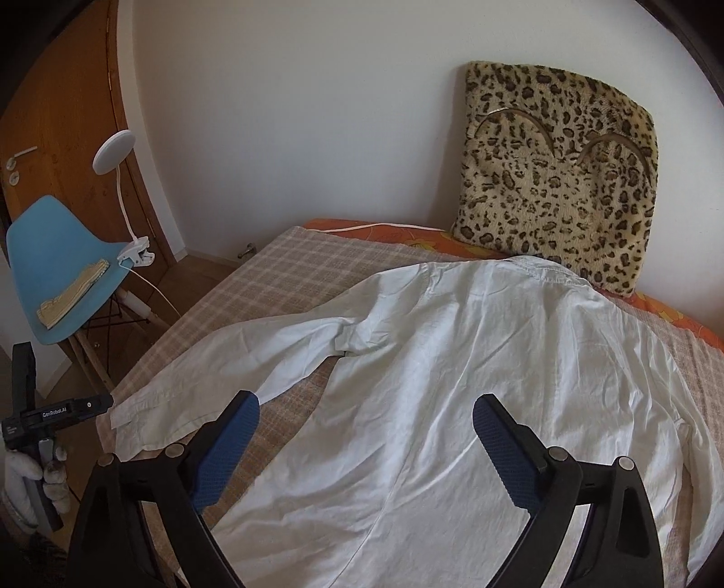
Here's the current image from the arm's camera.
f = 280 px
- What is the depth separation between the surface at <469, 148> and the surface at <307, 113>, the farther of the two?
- 6.1 inches
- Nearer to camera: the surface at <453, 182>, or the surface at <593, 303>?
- The surface at <593, 303>
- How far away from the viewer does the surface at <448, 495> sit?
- 6.7 inches
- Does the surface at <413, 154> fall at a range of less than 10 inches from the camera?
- No
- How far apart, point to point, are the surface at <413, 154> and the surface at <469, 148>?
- 5.8 inches
